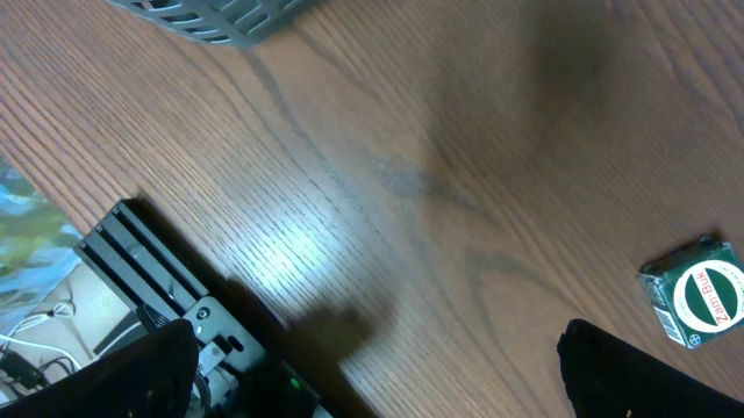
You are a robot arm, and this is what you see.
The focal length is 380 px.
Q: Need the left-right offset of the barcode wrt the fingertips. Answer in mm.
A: 231 millimetres to the right.
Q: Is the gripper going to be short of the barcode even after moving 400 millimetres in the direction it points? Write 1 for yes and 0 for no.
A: 0
